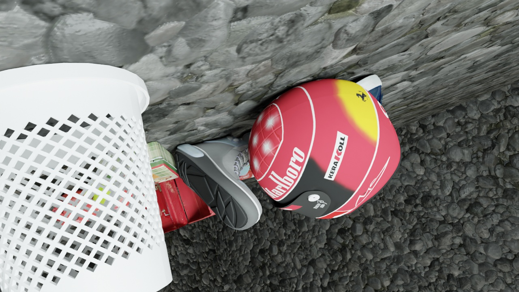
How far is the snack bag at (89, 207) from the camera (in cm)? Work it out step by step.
Opposite edges: (51, 211), (127, 191)
Real size ≈ 17.6 cm
Apparent size = √((127 - 51)² + (211 - 191)²) = 79 px
Focal length ≈ 370 px
Depth = focal length × real size / apparent size = 370 × 17.6 / 79 = 82.4 cm
